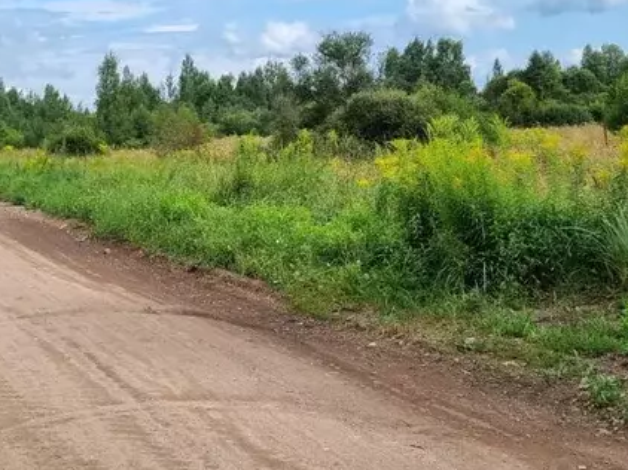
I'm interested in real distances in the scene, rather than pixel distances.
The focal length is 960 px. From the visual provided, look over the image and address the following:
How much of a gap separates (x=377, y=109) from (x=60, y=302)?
2477 cm

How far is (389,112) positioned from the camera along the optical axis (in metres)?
34.0

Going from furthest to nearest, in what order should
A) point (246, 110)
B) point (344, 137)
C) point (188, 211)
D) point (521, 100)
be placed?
point (246, 110)
point (521, 100)
point (344, 137)
point (188, 211)

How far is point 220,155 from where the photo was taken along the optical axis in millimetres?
25375

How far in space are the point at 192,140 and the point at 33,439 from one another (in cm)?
2967

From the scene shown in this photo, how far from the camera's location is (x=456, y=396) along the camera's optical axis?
7.67 meters

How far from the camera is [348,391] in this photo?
7.62 m

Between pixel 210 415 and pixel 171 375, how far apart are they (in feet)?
3.64

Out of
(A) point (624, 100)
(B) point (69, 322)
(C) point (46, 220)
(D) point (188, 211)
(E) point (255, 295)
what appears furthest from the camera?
(A) point (624, 100)

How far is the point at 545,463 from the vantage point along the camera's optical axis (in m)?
6.18

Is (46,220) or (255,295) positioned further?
(46,220)

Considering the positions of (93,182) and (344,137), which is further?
(344,137)

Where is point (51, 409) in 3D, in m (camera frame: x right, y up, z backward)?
(-1.82, -1.20, -6.65)

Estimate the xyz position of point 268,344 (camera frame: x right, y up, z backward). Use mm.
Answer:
(-449, -1008, -9245)

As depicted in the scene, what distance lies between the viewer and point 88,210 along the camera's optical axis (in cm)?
1978

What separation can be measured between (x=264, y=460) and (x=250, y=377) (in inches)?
80.0

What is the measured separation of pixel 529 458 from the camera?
6244mm

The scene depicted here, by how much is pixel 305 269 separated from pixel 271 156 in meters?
10.9

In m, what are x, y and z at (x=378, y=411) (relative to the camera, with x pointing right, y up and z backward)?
(0.42, -1.22, -7.12)

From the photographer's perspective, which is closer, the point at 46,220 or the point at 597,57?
the point at 46,220

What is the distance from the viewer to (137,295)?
11624 millimetres

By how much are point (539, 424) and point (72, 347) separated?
392 cm

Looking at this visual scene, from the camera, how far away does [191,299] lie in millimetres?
11631
